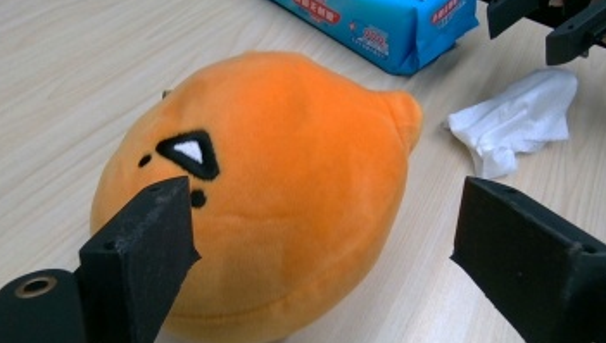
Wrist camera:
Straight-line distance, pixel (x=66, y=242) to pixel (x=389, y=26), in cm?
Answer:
27.7 centimetres
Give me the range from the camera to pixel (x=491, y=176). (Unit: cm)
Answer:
27.1 centimetres
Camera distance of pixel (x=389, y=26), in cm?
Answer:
30.7 centimetres
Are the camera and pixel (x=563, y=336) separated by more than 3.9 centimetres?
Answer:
Yep
